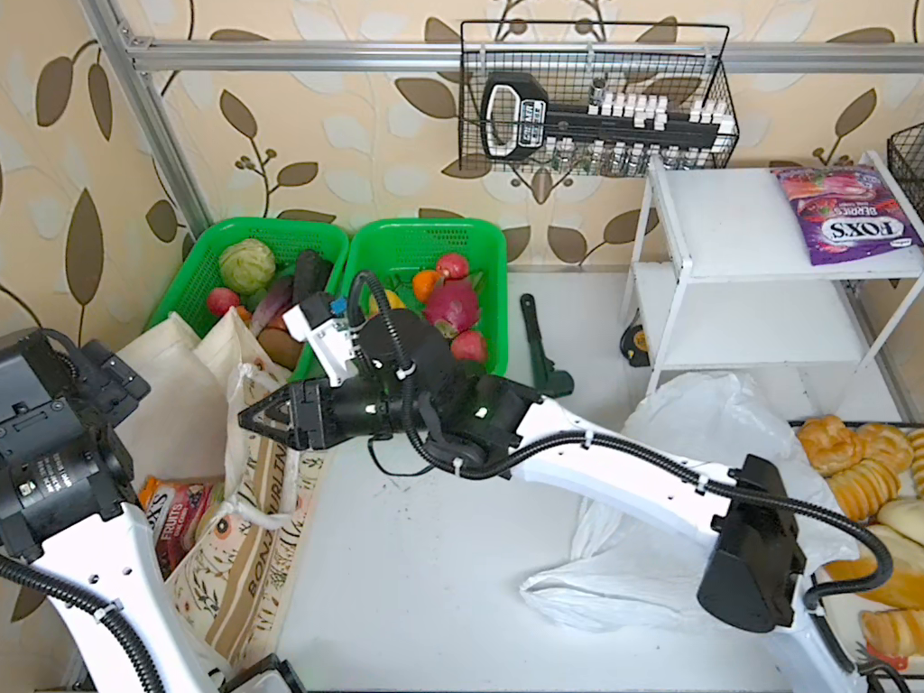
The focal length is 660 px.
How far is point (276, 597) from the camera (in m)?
0.846
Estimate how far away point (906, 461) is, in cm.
93.5
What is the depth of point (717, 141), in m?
0.852
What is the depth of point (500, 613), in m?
0.857
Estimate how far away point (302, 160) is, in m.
1.088
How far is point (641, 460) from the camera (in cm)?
52.6
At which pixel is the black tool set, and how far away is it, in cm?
(518, 117), 84.9 cm
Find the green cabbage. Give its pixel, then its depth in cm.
(247, 265), 111.9 cm
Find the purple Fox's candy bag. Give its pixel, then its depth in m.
(846, 213), 0.788 m
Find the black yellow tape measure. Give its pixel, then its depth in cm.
(632, 350), 107.3 cm
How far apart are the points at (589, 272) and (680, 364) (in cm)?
39.4
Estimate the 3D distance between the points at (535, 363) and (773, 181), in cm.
44.1
